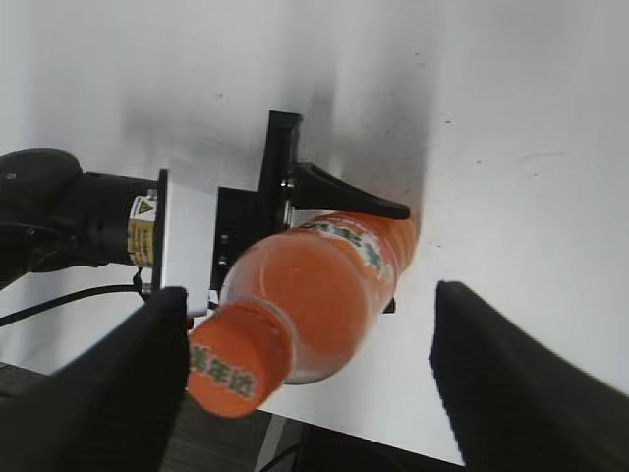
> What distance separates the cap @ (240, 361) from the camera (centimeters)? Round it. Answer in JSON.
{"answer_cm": 13}
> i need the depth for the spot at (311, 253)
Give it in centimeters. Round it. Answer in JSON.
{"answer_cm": 18}
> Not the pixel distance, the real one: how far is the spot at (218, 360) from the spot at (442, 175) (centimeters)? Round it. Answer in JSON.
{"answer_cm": 25}
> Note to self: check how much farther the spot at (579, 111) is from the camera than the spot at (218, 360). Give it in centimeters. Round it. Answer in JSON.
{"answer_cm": 18}
